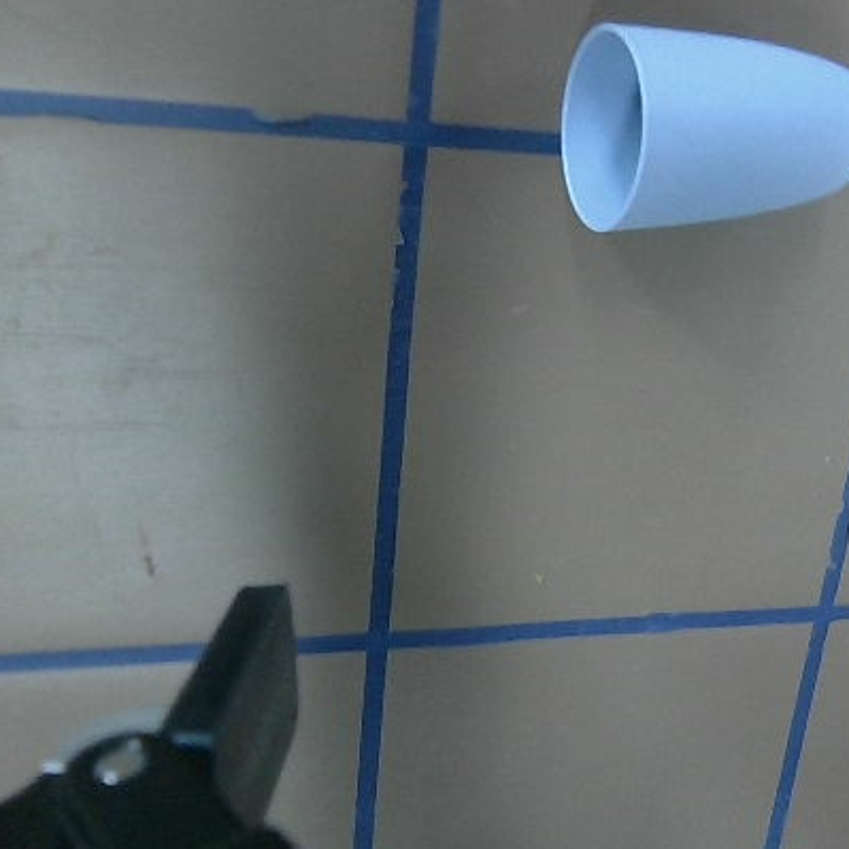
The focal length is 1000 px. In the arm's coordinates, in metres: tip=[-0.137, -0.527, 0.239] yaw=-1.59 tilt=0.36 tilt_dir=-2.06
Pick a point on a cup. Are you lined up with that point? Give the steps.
Cup: at (688, 124)
Going straight down, the gripper lands at: (341, 231)
Error right in the picture: about 0.115 m
Error up in the picture: about 0.045 m
Picture right, in the arm's axes = (cos(yaw), sin(yaw)) = (cos(-1.59), sin(-1.59)) = (-0.019, -1.000)
Picture up, in the arm's axes = (-sin(yaw), cos(yaw)) = (1.000, -0.019)
Move = error right * picture right + error up * picture up = 0.115 * (-0.019, -1.000) + 0.045 * (1.000, -0.019) = (0.043, -0.116) m
New position = tip + move = (-0.137, -0.527) + (0.043, -0.116) = (-0.094, -0.643) m
Length of the move = sqrt(0.043^2 + (-0.116)^2) = 0.124 m
Lined up (within 0.02 m)? 0.124 >= 0.02, so no
